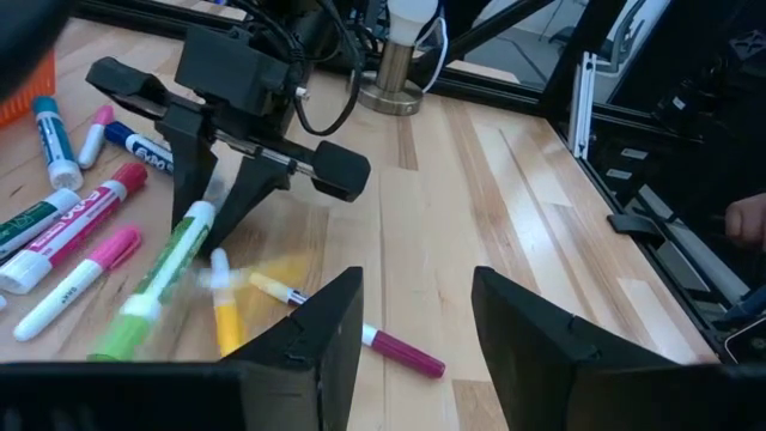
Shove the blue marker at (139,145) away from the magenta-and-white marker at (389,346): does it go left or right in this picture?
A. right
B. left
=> B. left
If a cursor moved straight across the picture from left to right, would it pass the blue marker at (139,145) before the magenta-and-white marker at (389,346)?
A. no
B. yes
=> B. yes
